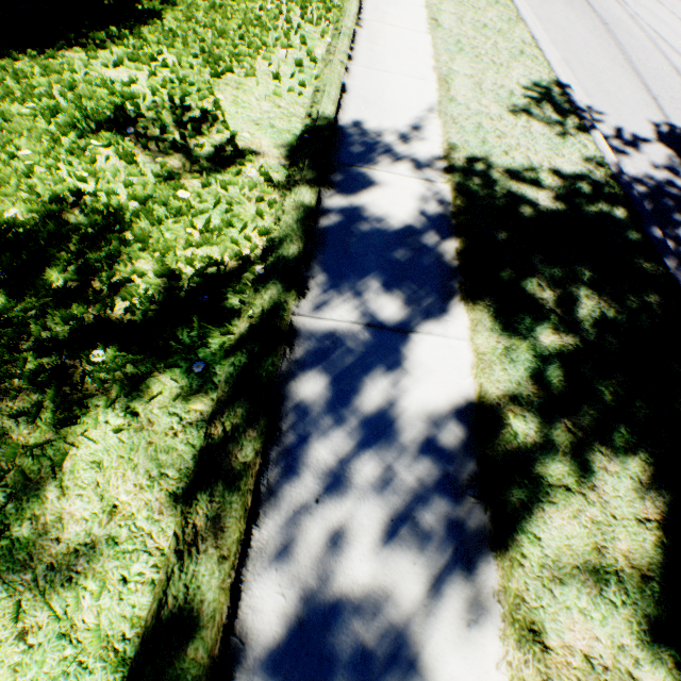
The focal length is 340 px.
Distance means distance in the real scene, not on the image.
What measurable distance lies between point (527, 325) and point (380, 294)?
1063 mm

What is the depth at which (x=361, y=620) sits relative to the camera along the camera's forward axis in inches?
55.7

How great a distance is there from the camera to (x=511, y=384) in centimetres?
212

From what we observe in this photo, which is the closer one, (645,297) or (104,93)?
(645,297)

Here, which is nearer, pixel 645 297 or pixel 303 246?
pixel 303 246

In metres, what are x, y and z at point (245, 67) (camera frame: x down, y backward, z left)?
(-3.16, -3.94, 1.10)

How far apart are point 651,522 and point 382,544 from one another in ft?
4.79

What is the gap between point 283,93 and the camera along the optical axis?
3920 mm

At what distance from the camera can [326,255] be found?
250cm

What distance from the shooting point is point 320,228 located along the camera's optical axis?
2.65m

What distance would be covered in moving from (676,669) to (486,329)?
1.79 m

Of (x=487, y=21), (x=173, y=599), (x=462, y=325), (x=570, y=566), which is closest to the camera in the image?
(x=173, y=599)

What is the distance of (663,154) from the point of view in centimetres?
448

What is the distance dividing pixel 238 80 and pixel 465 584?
16.6 ft

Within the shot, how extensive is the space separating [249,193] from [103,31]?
3.45m

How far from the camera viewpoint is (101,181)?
273 cm

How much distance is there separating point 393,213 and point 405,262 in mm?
565

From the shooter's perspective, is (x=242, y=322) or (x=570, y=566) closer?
(x=570, y=566)

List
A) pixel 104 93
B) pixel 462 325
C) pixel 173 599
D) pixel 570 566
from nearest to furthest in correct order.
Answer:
pixel 173 599
pixel 570 566
pixel 462 325
pixel 104 93

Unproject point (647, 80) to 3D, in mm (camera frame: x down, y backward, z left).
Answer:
(-4599, -6020, -5427)

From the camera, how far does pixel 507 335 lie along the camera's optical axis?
2.33 metres

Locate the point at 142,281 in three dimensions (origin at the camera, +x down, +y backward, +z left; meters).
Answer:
(-0.39, -2.23, 1.30)

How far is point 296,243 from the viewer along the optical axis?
2516mm
